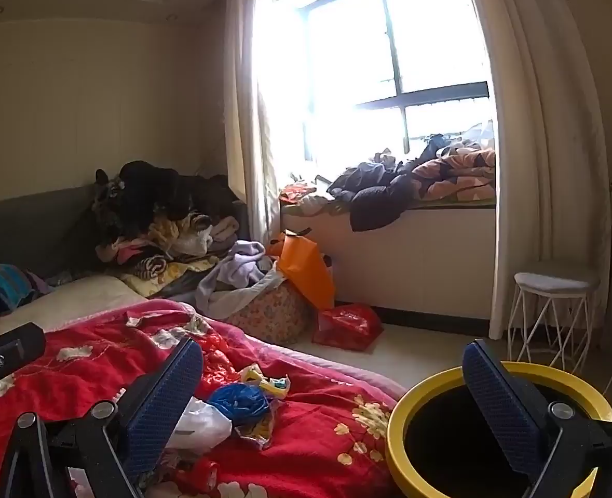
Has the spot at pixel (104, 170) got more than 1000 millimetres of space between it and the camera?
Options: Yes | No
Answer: Yes
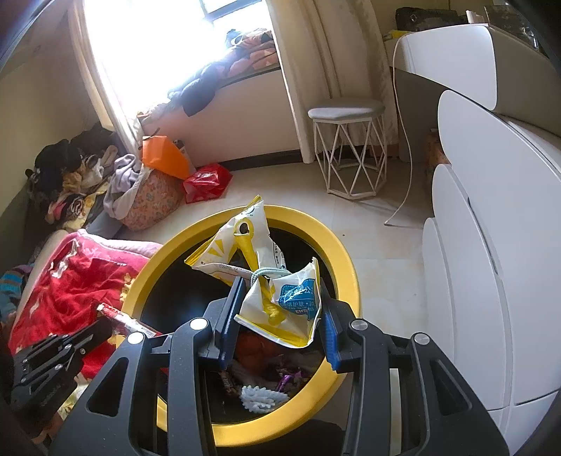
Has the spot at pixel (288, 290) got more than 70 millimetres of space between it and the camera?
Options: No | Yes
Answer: Yes
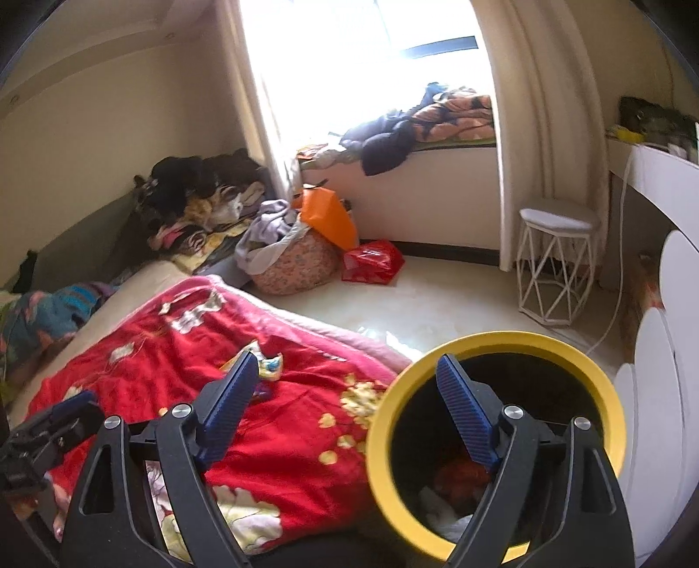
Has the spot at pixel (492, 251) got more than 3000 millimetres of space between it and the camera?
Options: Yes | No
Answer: No
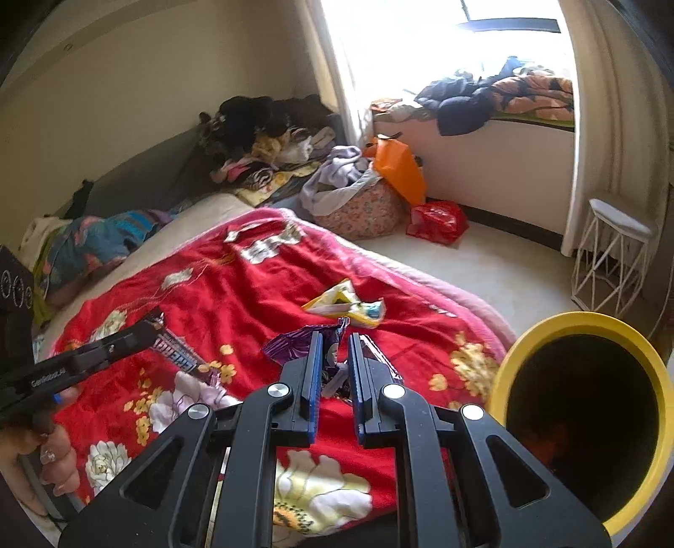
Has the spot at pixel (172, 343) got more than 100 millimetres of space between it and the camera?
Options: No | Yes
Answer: Yes
